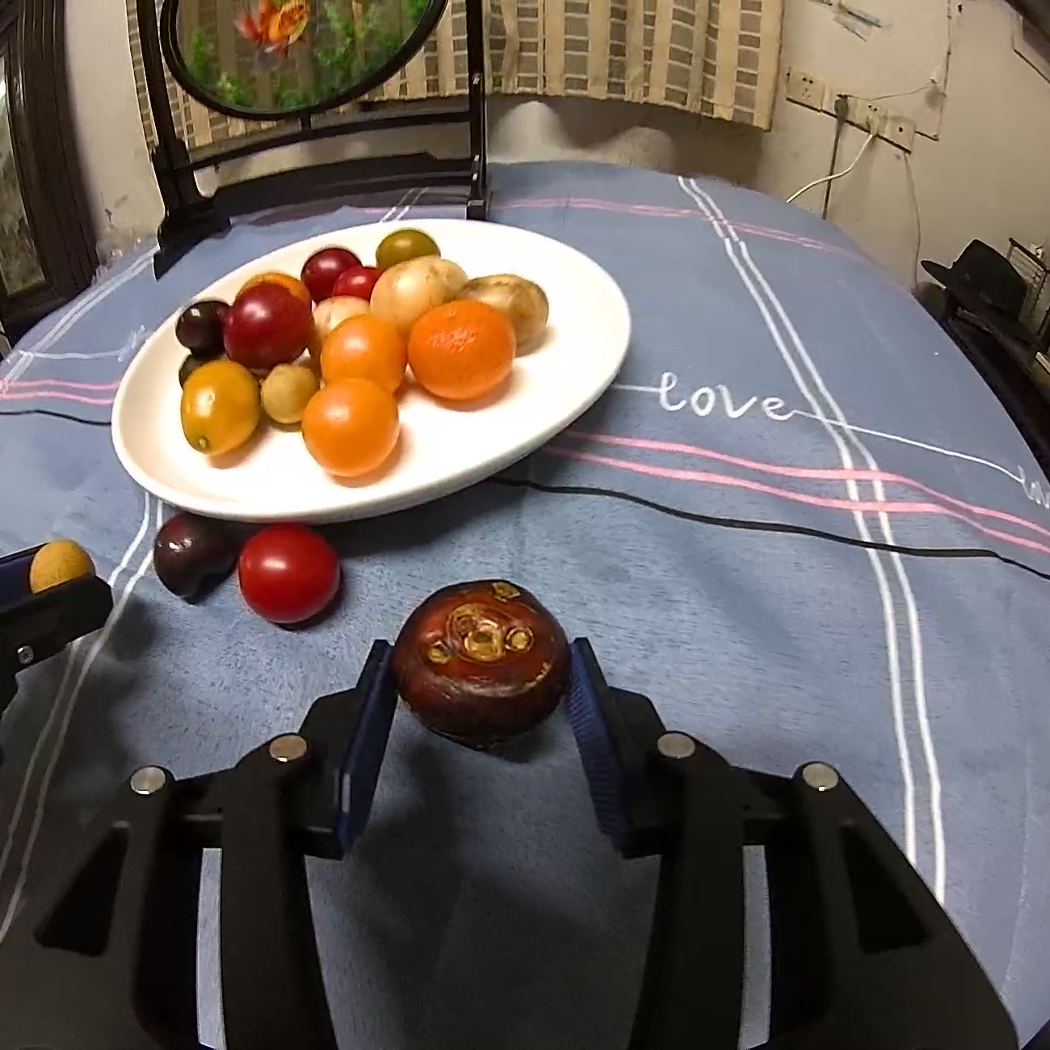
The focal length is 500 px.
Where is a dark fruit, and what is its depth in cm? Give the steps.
Position in the image: (480, 657)
Opposite edges: (421, 603), (540, 722)
Apparent span = √((540 - 421)² + (722 - 603)²) = 168 px
Actual span ≈ 3.9 cm
Depth = focal length · actual span / apparent span = 500 · 3.9 / 168 = 11.6 cm
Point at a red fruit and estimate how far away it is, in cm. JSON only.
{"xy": [269, 322], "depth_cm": 18.4}
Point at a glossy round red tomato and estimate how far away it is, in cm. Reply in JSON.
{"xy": [291, 577], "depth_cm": 14.0}
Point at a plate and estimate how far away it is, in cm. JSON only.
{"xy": [430, 435], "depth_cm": 19.7}
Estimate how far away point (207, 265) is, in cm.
36.6
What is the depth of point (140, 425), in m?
0.190
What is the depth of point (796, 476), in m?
0.175
